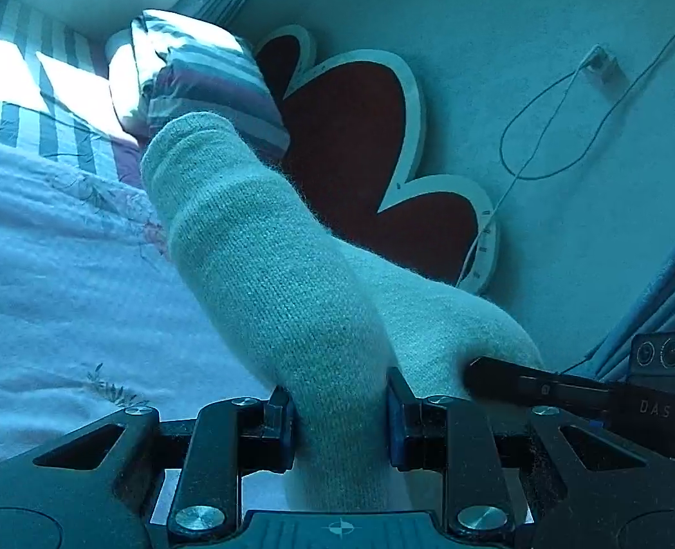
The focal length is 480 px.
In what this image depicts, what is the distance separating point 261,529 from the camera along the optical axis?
0.219 feet

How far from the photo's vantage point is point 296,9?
6.169 feet

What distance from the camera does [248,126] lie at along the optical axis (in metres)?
1.355

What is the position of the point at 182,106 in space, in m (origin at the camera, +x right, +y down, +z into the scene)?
(-0.423, -0.455, 1.208)

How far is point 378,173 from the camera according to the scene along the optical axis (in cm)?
146.7

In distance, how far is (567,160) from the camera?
1.204m

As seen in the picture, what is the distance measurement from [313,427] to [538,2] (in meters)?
1.634

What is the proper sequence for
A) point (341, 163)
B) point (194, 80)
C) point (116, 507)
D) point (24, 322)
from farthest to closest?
point (341, 163)
point (194, 80)
point (24, 322)
point (116, 507)

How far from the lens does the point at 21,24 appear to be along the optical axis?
1171 millimetres

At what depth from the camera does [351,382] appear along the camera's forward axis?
12.1 centimetres

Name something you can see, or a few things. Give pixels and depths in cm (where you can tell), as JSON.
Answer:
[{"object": "headboard", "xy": [361, 154], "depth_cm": 151.7}, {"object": "striped pillow", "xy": [207, 83], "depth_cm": 125.1}, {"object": "sock", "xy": [278, 282]}]

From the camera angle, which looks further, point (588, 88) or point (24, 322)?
point (588, 88)

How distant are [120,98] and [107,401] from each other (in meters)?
1.243

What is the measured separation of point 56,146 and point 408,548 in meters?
1.115

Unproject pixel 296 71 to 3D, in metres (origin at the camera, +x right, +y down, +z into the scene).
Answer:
(-0.159, -0.789, 1.759)

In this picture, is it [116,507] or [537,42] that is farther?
[537,42]

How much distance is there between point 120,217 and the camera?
1.421 ft

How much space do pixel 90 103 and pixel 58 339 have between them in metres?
1.144
